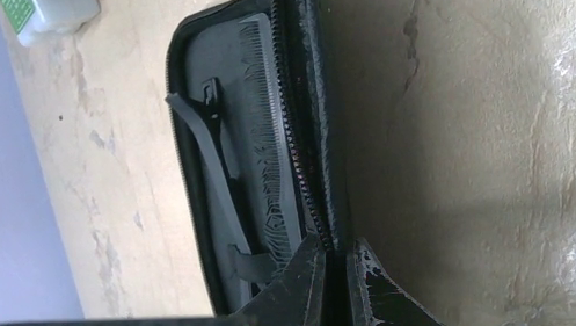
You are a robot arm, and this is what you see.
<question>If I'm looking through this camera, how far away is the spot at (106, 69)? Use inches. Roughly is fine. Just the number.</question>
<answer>16</answer>
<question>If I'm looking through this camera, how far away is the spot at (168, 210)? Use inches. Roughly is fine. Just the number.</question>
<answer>15</answer>
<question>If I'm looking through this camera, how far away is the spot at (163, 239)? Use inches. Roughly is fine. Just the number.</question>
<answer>16</answer>
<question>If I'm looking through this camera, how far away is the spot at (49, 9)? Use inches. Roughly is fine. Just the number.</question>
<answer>15</answer>
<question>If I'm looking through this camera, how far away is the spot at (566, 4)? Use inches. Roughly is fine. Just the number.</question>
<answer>5</answer>
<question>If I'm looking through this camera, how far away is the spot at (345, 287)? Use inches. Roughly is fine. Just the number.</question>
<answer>4</answer>
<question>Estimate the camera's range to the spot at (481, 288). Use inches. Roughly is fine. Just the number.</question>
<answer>7</answer>
